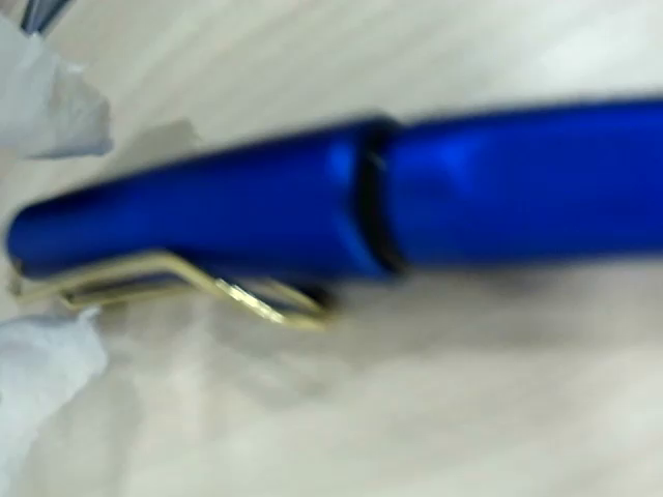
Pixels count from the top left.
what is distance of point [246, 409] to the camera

Around 2.1 inches

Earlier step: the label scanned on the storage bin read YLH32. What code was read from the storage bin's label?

YLH32

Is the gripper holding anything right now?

It doesn't seem to be; the white tips at the left edge sit apart, with no clear grip on anything.

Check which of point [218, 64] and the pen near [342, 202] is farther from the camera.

Point [218, 64]

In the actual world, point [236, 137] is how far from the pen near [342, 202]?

Around 1.1 inches

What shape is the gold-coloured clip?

It is a narrow loop of bent wire.

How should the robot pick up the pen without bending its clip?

Grip the barrel gently, avoiding the clip.

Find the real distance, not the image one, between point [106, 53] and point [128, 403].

Around 2.3 inches

